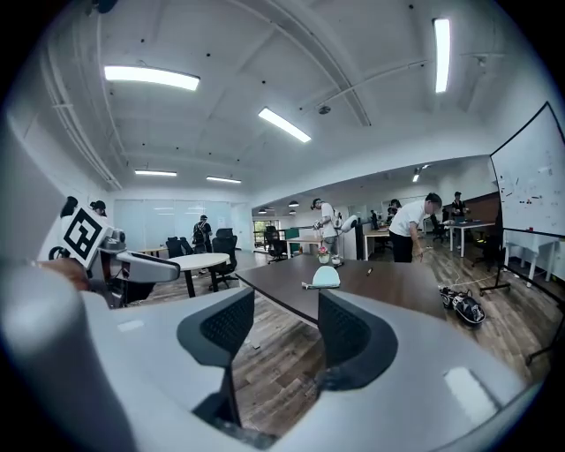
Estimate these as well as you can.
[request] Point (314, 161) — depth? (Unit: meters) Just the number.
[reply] 3.60
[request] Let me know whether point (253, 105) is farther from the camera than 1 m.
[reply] yes
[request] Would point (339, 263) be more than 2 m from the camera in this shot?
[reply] no
